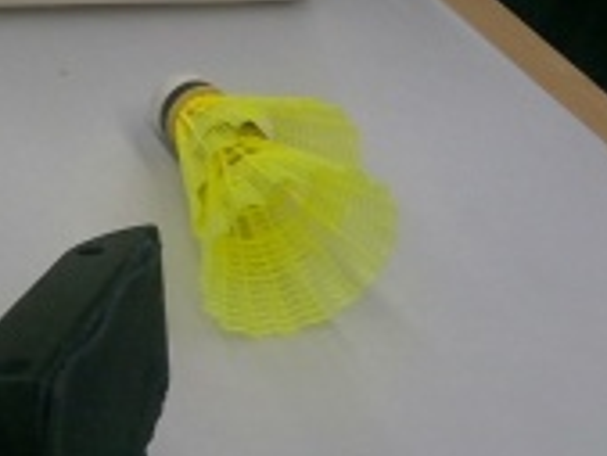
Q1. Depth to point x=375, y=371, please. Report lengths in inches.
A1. 10.1

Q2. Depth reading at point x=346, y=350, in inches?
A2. 10.2

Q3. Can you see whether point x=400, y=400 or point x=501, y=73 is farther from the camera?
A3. point x=501, y=73

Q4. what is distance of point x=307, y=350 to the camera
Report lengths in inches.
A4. 10.0

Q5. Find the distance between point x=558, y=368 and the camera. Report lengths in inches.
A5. 11.2

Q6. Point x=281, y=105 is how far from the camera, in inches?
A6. 10.0

